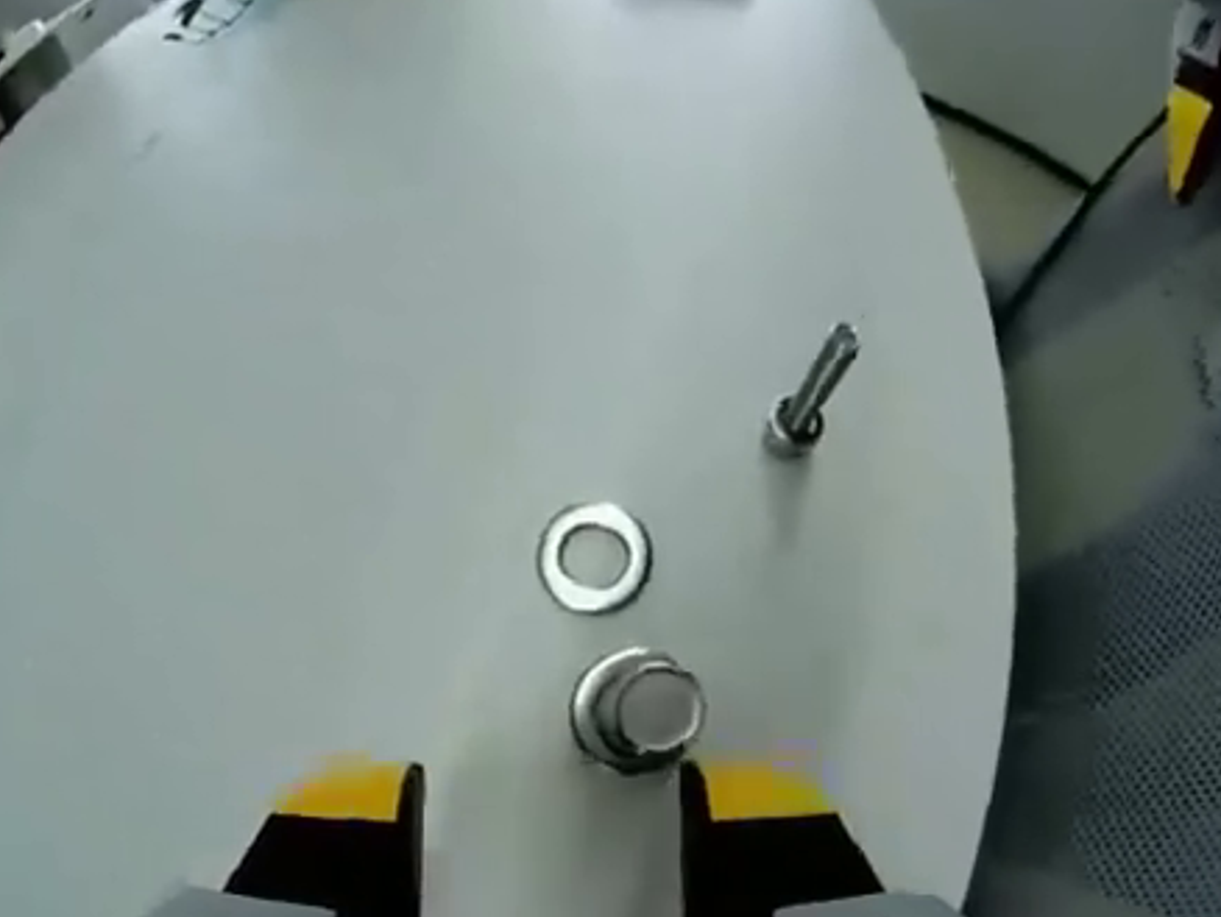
[INFO] the small steel washer near (606, 519) vs the short metal cylinder near (636, 700) nearer camera: the short metal cylinder
[INFO] true width of the small steel washer near (606, 519): 0.038 m
